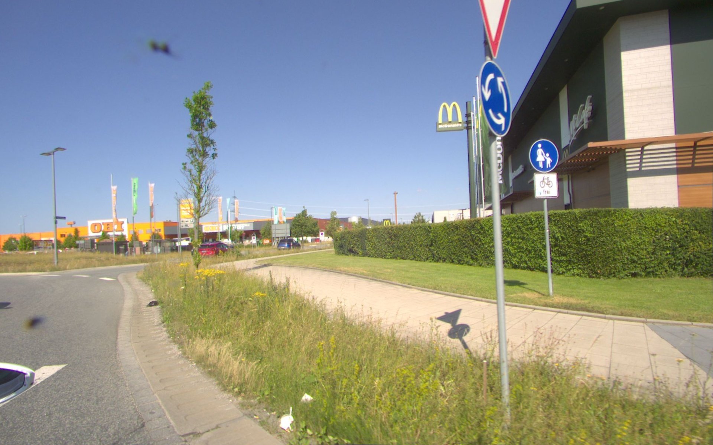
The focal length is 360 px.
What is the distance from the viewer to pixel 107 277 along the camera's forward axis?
14.1 metres

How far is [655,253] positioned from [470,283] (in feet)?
14.3

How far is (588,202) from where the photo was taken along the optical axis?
17.6m

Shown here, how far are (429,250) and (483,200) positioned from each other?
11.7m

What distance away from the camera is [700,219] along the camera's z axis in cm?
821

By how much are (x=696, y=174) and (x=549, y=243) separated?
780 cm

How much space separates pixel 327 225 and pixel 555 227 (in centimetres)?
4671

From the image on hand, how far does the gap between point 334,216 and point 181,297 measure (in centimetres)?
4728

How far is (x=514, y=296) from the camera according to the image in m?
7.13

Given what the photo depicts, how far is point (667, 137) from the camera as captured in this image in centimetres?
1245

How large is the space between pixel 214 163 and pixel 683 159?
1664cm

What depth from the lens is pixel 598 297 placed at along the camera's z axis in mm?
6898

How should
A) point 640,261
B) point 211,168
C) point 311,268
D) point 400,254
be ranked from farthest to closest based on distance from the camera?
1. point 400,254
2. point 311,268
3. point 211,168
4. point 640,261

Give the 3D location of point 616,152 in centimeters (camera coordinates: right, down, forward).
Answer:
(1010, -287, 1418)

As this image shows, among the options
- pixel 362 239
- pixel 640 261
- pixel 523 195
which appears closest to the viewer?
pixel 640 261

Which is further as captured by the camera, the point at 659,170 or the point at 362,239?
the point at 362,239

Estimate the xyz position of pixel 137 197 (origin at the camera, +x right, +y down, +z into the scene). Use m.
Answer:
(-26.72, -3.73, 44.51)

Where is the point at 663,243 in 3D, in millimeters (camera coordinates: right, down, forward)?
(7169, 318, 8535)

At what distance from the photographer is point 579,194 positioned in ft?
61.8

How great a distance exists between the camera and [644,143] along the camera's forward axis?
498 inches

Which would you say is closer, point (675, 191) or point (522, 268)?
point (522, 268)

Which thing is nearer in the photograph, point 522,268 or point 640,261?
point 640,261

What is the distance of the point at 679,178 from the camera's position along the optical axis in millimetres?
13221
